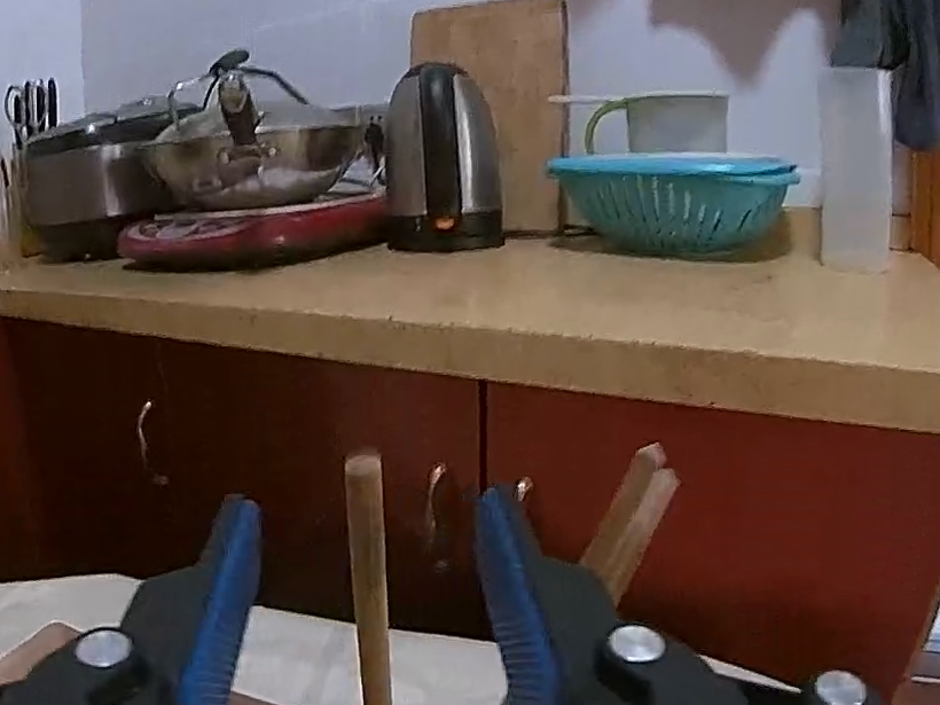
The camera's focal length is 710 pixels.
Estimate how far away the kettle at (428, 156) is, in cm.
85.1
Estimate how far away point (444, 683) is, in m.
0.412
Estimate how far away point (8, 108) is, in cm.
111.3
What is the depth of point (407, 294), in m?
0.615
